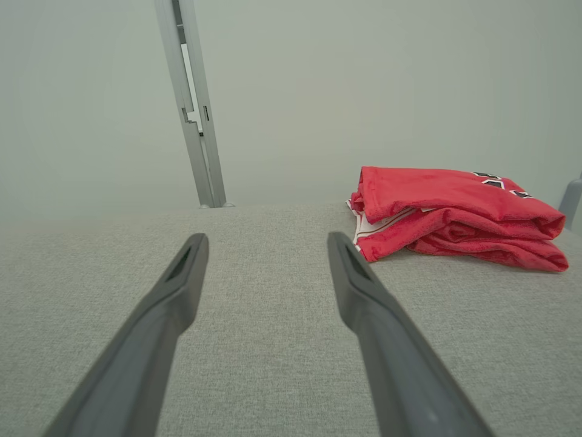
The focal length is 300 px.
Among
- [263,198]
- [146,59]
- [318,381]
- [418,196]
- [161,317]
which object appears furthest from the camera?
[263,198]

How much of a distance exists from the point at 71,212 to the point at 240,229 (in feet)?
2.373

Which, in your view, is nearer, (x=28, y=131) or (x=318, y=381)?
(x=318, y=381)

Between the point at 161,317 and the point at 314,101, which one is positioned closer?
the point at 161,317

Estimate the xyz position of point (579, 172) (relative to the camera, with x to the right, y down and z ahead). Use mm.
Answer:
(776, -125, 858)

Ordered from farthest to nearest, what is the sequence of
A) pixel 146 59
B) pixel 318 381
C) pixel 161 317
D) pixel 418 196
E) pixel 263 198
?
pixel 263 198 → pixel 146 59 → pixel 418 196 → pixel 318 381 → pixel 161 317

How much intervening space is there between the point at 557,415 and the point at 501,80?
0.769 m

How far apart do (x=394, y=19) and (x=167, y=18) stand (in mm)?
502

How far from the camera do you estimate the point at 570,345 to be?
0.247 m

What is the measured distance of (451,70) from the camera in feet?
2.371

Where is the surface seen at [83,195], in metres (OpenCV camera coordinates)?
(-0.609, -0.069, 0.815)

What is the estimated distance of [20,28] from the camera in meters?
0.611

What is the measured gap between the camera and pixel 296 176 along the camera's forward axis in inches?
32.34

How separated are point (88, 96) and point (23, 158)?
288mm

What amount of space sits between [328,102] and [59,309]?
2.223 feet

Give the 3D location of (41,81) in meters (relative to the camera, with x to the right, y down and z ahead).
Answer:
(-0.625, -0.345, 0.668)

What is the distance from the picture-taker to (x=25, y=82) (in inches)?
26.16

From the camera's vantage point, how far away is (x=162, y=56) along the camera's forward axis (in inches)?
26.34

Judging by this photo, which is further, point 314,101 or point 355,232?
point 314,101

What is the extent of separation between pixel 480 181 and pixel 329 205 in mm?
199

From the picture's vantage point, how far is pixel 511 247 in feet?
1.042

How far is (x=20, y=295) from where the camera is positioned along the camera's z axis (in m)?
0.308

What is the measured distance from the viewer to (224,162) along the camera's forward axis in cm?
79.6
